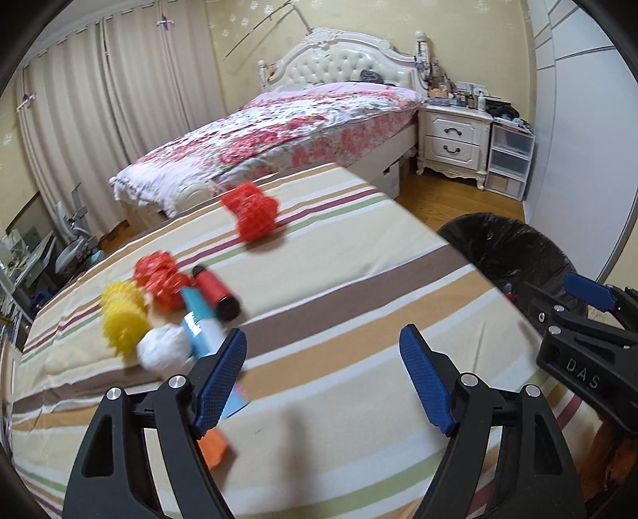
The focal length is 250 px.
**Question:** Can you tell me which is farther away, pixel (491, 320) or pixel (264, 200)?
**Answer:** The farther one is pixel (264, 200).

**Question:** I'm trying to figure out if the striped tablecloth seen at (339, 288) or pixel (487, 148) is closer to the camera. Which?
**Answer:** The striped tablecloth seen at (339, 288).

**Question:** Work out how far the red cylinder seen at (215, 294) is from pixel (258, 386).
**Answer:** About 8.0 cm, straight-line.

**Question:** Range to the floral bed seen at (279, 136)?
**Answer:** About 67.3 cm.

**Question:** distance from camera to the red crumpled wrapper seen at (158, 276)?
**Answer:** I'd estimate 19.0 cm.

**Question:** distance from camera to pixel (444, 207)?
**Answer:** It's about 134.4 cm away.

